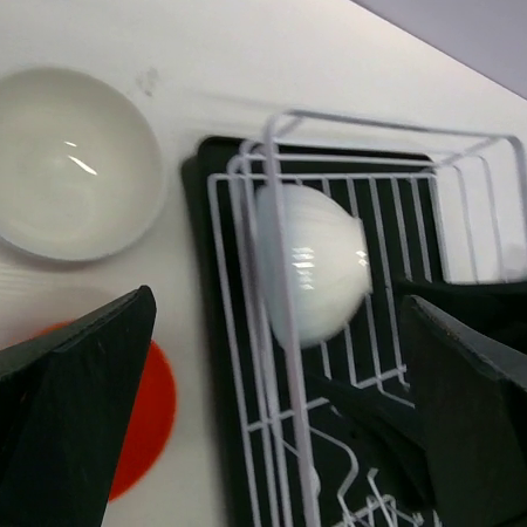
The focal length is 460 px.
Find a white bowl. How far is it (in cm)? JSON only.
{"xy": [57, 163], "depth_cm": 31.8}
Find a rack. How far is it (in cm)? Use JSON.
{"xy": [474, 172], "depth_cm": 66.5}
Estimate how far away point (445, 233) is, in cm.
60.6
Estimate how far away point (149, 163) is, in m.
0.309
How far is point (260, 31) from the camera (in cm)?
44.9
